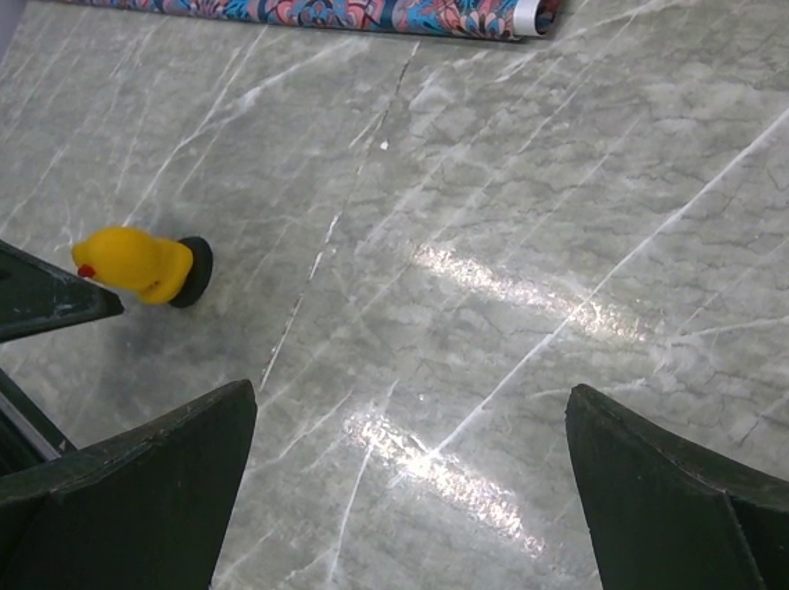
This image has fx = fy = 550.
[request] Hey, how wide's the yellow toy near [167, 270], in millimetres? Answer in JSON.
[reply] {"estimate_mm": 36}
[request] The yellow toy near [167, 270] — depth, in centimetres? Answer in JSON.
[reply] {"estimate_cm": 32.2}
